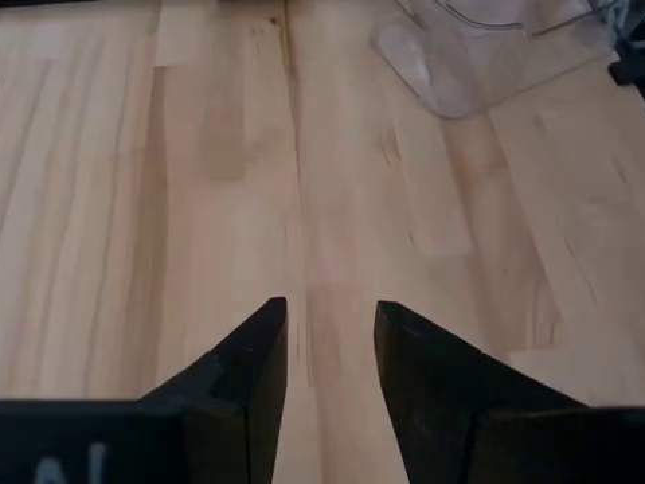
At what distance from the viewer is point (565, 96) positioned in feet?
1.42

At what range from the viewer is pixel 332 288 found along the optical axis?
0.34 metres

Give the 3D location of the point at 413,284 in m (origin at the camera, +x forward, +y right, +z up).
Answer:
(0.341, 0.069, -0.033)

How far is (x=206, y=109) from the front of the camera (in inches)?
16.44

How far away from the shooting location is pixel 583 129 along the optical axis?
0.41 m

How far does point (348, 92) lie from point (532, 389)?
0.40 meters

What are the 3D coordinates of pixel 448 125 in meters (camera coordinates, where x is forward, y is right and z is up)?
(0.413, 0.117, 0.108)

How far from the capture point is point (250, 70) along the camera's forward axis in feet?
1.45

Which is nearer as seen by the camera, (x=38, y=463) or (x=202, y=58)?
(x=38, y=463)

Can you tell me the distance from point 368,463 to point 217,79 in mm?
370

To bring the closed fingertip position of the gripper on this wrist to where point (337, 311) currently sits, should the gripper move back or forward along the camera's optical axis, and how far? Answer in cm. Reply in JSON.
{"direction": "forward", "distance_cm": 22.0}

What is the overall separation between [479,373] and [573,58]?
1.630ft

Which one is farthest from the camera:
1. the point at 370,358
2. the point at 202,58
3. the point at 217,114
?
the point at 202,58

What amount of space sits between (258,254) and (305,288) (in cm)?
4.8

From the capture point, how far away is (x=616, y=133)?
41.3 centimetres

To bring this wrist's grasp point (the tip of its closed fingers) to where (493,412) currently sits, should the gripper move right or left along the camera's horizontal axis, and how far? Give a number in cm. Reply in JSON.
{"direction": "right", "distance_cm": 1.8}

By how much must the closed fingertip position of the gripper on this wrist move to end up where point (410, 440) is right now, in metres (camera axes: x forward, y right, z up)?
(-0.026, 0.013, -0.018)

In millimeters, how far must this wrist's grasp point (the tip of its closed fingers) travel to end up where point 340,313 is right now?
221

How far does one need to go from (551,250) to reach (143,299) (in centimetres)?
32.6

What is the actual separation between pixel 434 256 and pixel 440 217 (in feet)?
0.12

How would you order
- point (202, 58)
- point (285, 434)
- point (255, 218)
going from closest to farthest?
point (285, 434), point (255, 218), point (202, 58)

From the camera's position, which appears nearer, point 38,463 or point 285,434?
point 38,463

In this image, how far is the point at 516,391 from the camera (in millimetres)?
63

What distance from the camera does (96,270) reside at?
0.34 meters

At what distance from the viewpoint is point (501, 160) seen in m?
0.40

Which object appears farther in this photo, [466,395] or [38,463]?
[466,395]

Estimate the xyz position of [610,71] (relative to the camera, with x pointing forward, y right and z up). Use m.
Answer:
(0.447, 0.286, 0.169)
